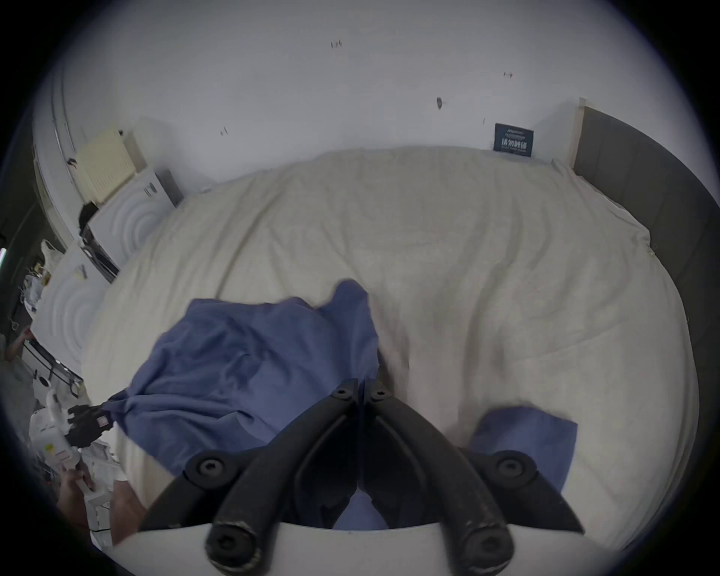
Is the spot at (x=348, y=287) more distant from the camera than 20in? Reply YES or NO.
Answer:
NO.
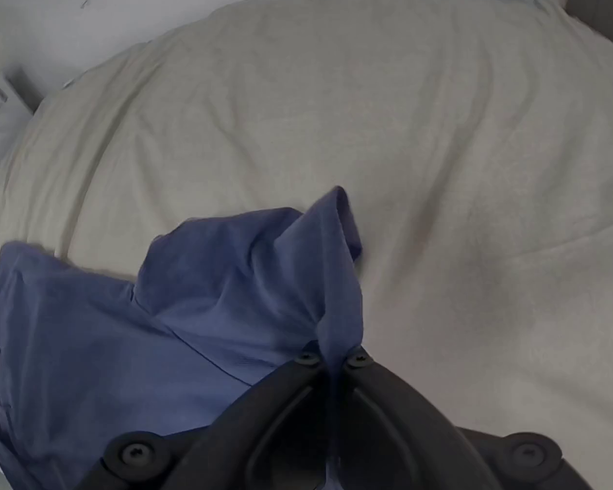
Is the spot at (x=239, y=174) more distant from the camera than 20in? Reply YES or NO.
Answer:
NO.
